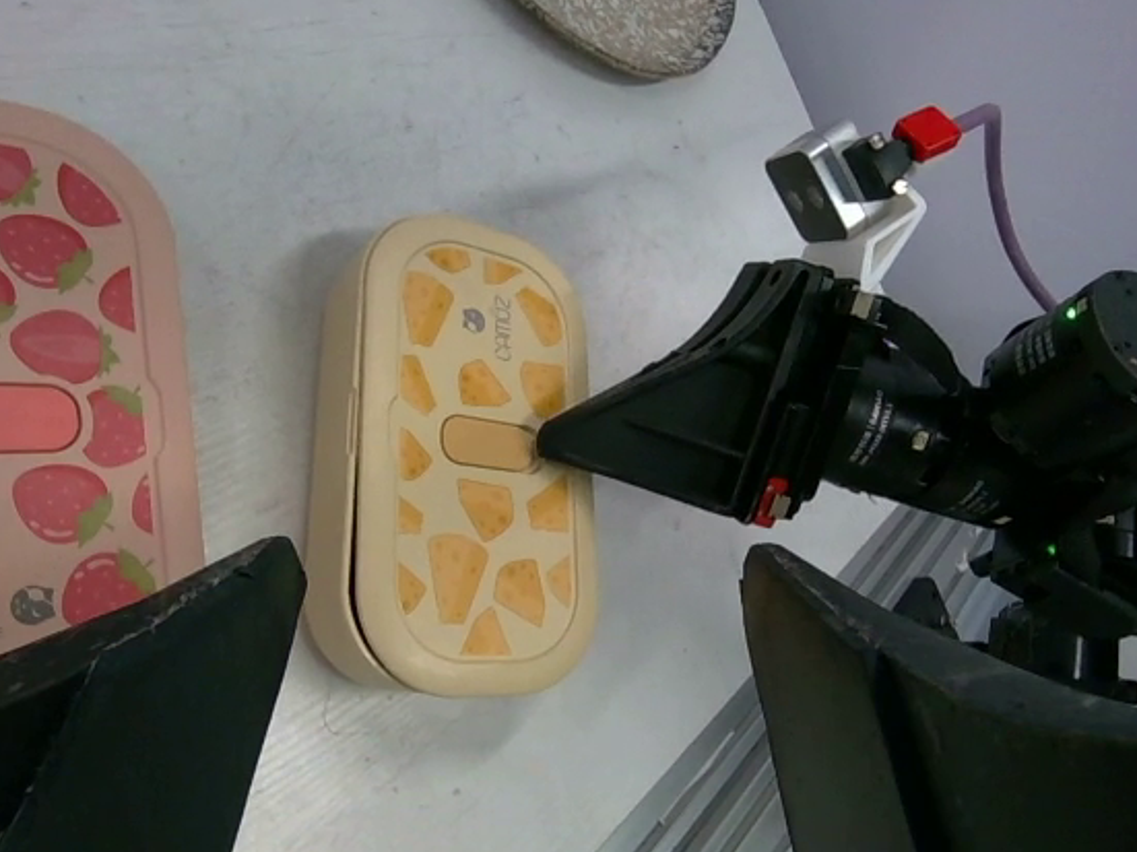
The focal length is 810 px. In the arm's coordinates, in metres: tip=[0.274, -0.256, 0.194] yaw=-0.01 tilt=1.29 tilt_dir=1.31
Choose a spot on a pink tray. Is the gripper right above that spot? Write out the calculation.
Pink tray: pixel (50, 492)
Spot straight below the gripper: (201, 639)
Offset right in the image: about -0.060 m
Offset up in the image: about 0.031 m
Image right, in the arm's axes = (cos(yaw), sin(yaw)) = (cos(-0.01), sin(-0.01)) = (1.000, -0.010)
Image up, in the arm's axes = (-sin(yaw), cos(yaw)) = (0.010, 1.000)
Move = offset right * image right + offset up * image up = -0.060 * (1.000, -0.010) + 0.031 * (0.010, 1.000) = (-0.060, 0.032) m
Target = tip + move = (0.274, -0.256) + (-0.060, 0.032) = (0.214, -0.224) m
Length of the move = sqrt((-0.060)^2 + 0.032^2) = 0.068 m
Lined up (within 0.02 m)? 0.068 >= 0.02, so no
